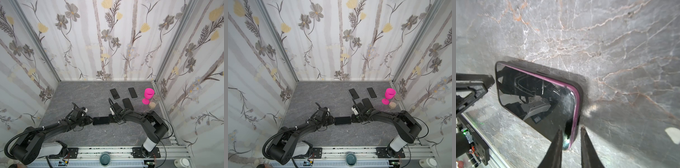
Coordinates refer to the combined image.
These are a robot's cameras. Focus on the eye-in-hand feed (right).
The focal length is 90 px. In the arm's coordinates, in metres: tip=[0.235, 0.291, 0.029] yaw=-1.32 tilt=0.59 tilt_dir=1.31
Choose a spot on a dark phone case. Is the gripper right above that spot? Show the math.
Dark phone case: at (581, 93)
Going straight down, the gripper lands at: (571, 132)
Gap right in the picture: about 0.006 m
Gap up in the picture: about 0.038 m
Picture right, in the arm's axes = (cos(yaw), sin(yaw)) = (cos(-1.32), sin(-1.32)) = (0.248, -0.969)
Picture up, in the arm's axes = (-sin(yaw), cos(yaw)) = (0.969, 0.248)
Move = gap right * picture right + gap up * picture up = 0.006 * (0.248, -0.969) + 0.038 * (0.969, 0.248) = (0.038, 0.004) m
New position = tip + move = (0.235, 0.291) + (0.038, 0.004) = (0.273, 0.295) m
Length of the move = sqrt(0.038^2 + 0.004^2) = 0.038 m
Lined up (within 0.02 m)? 0.038 >= 0.02, so no
